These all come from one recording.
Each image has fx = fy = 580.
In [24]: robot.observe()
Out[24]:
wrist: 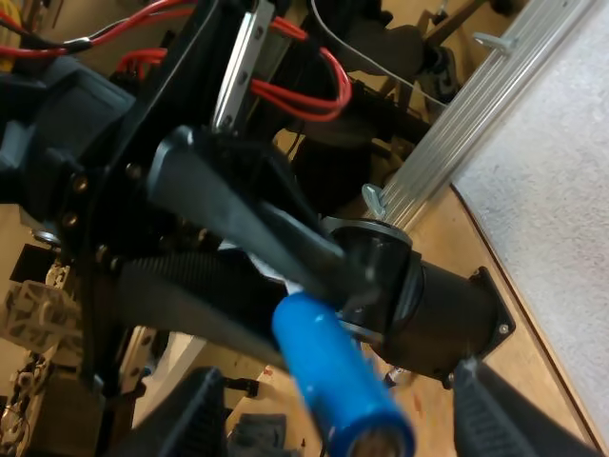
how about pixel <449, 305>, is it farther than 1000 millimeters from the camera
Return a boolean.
False

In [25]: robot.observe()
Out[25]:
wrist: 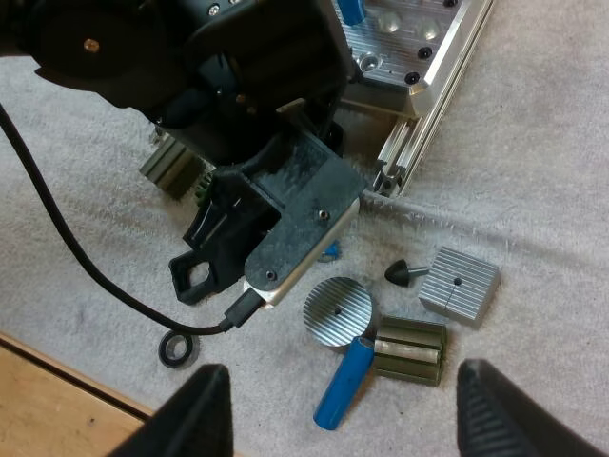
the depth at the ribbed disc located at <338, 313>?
390 millimeters.

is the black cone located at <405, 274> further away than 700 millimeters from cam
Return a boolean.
False

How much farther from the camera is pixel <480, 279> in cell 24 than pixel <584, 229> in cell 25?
133 millimeters.

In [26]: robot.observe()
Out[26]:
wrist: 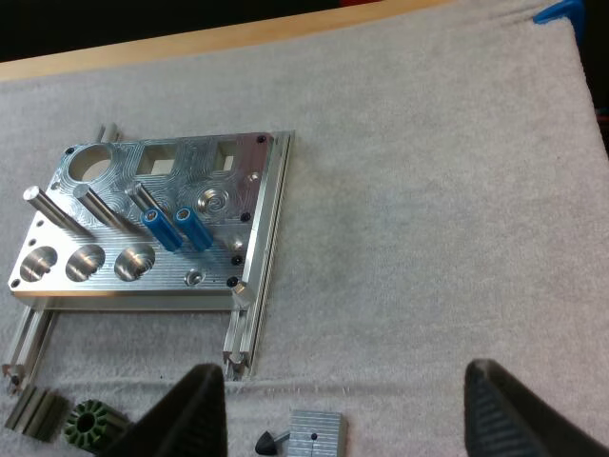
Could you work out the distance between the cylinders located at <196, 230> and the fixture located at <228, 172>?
89 millimeters.

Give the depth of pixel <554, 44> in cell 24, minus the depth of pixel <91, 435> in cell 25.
104 millimeters.

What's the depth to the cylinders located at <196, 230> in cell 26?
506 millimeters.

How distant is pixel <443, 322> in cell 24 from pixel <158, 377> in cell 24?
1062 millimeters.

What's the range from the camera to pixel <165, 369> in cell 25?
442 millimeters.

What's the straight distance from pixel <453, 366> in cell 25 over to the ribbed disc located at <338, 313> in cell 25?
83 millimeters.

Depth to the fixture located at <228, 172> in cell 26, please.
571 millimeters.

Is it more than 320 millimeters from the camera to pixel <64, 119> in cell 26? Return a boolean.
True

